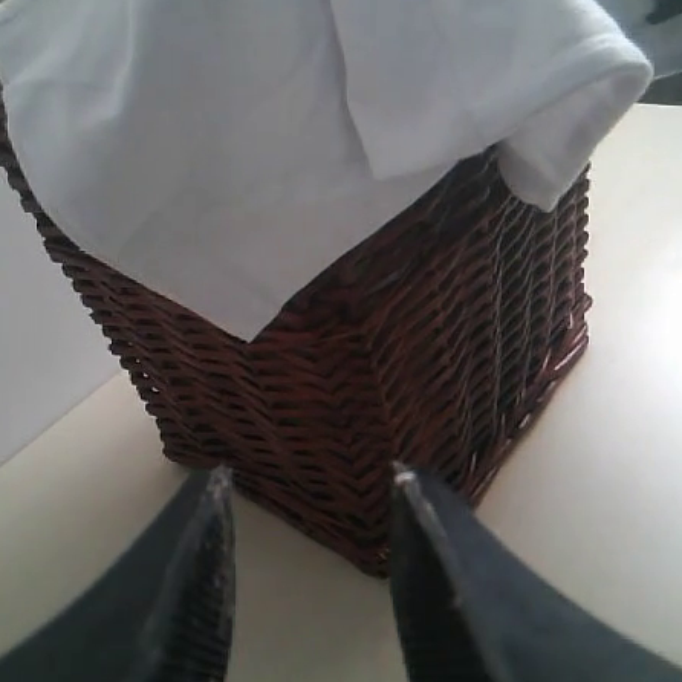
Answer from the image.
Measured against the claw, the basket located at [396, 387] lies right.
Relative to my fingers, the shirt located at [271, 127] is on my left.
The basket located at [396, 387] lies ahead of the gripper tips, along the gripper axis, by 9 in.
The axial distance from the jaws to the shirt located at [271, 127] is 6 in.
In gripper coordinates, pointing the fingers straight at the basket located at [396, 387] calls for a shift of 2 in right and 3 in down.
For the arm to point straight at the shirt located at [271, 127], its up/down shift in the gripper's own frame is 2 in up.
